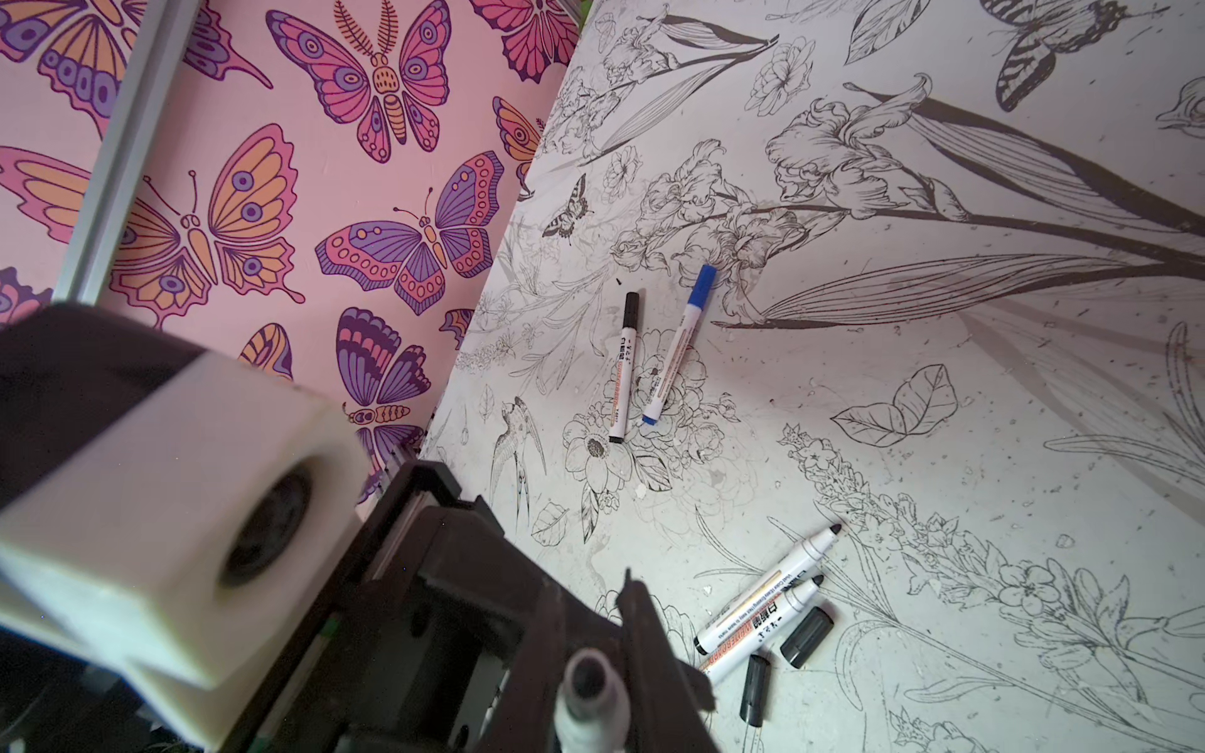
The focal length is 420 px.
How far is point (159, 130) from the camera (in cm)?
44.1
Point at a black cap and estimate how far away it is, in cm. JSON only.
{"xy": [813, 625], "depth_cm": 25.2}
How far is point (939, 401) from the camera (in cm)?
24.4
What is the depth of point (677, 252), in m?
0.401
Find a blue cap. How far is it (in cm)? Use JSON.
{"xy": [705, 280], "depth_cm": 36.0}
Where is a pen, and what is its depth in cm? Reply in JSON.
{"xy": [692, 315], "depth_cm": 36.0}
